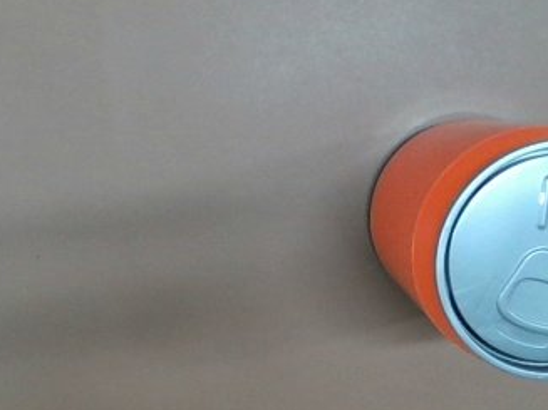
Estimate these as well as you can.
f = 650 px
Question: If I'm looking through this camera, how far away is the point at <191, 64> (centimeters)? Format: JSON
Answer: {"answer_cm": 61.0}

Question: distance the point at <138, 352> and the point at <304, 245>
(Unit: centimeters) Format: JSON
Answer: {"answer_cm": 20.3}

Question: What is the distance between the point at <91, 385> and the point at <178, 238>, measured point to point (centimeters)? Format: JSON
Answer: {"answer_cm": 18.4}

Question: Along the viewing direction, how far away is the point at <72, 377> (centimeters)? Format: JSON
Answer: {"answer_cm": 66.0}

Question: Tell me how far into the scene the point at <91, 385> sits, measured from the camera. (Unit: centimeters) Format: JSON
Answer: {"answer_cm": 66.2}

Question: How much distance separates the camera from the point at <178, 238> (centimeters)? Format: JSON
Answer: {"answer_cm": 63.9}

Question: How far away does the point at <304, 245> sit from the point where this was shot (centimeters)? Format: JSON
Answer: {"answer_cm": 64.3}

